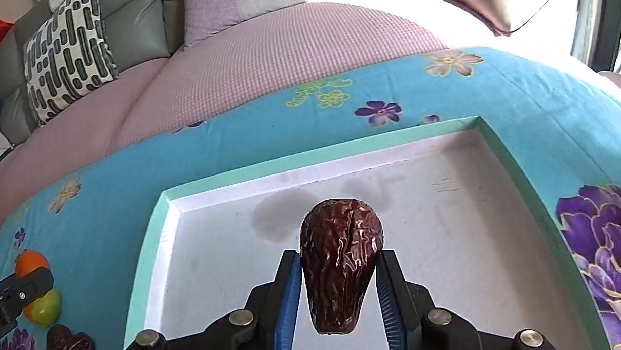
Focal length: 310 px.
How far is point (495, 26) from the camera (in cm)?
44.1
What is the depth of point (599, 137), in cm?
22.2
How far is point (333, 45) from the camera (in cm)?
45.7
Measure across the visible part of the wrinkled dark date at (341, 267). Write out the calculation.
Physical size ~ 5.5 cm
Opposite edges: (341, 198), (341, 335)
Size in the image = 335 - 198 = 137 px
